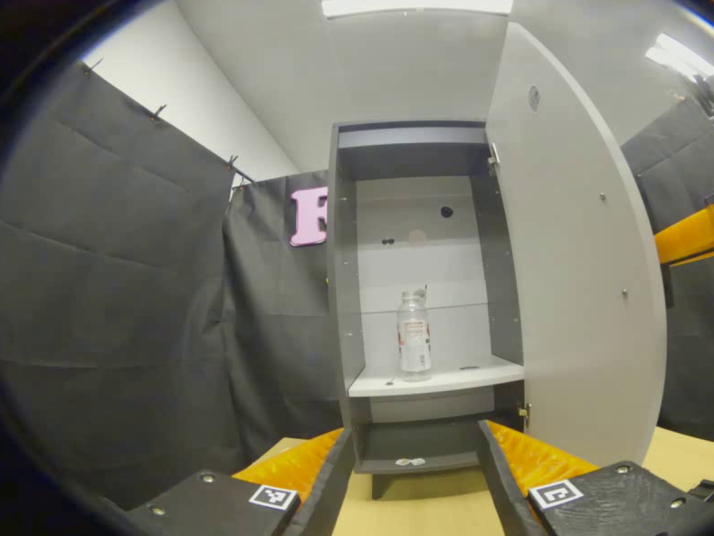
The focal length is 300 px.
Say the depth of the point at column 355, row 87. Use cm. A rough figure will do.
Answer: 218 centimeters.
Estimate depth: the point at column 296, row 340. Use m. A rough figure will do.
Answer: 1.13 meters.
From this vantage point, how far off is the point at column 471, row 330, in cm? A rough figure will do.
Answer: 68 centimeters.
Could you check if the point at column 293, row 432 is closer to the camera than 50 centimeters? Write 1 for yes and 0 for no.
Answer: 0
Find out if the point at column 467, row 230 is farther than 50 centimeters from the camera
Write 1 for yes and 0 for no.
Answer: 1
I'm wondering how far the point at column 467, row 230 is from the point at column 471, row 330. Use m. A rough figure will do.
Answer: 0.30 meters.
